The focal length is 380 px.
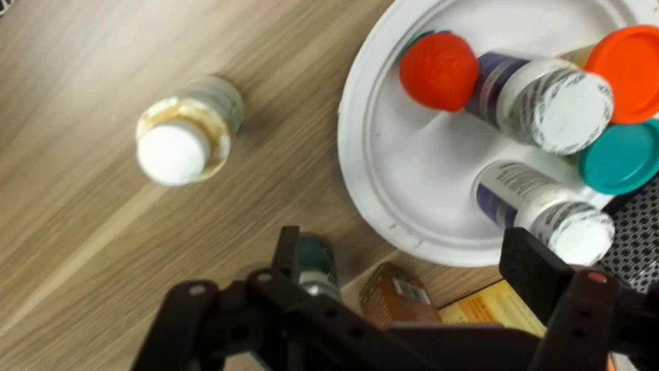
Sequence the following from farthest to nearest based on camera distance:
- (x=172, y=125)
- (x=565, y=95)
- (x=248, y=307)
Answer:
(x=565, y=95) → (x=172, y=125) → (x=248, y=307)

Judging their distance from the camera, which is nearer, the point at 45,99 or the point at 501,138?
the point at 45,99

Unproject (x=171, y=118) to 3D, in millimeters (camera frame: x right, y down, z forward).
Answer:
(-70, -30, 165)

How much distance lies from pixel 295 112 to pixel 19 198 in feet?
0.643

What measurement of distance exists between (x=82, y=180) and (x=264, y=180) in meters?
0.121

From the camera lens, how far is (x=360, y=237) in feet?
0.970

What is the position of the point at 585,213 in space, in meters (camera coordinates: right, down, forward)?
(0.136, 0.014, 0.202)

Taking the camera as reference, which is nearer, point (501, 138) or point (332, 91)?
point (332, 91)

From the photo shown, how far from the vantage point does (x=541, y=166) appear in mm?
279

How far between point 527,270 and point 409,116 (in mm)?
141

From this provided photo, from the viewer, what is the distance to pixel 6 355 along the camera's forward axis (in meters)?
0.312

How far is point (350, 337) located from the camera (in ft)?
0.275

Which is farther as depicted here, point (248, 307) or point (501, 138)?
point (501, 138)

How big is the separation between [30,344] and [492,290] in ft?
1.269

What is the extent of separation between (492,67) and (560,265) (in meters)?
0.133

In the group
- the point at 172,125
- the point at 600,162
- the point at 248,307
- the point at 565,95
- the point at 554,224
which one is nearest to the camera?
the point at 248,307

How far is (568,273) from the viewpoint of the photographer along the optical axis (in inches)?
4.82

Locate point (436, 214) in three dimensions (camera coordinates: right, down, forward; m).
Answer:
(0.080, 0.021, 0.287)

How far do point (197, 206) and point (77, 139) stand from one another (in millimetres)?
86

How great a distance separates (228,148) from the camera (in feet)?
0.587

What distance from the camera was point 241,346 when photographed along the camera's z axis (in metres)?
0.114

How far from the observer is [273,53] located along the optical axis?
0.761ft

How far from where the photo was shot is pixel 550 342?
8.0cm
